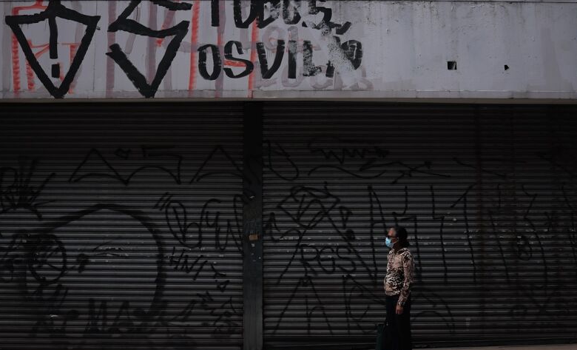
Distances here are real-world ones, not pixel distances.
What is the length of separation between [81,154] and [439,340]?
5.45m

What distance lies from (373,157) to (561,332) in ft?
11.4

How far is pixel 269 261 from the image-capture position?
715 centimetres

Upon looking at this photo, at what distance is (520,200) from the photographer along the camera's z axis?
7.34m

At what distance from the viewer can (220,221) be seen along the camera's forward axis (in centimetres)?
718

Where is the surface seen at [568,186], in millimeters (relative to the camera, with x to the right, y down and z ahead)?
(3877, 154, 7375)

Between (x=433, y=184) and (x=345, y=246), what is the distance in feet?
4.87

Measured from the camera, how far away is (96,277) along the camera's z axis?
280 inches

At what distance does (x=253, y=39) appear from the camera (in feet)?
22.9

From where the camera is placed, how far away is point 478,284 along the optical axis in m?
7.20

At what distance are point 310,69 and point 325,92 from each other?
37cm

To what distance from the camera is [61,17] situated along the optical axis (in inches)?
275

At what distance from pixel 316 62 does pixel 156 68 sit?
81.7 inches

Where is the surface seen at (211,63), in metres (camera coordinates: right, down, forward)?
(-0.99, -1.45, 6.93)

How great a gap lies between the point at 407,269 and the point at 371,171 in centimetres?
175

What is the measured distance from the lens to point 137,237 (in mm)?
7155

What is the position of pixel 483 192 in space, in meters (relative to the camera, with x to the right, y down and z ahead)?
(2.68, 0.24, 7.33)

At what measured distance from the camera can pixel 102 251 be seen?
7.14m
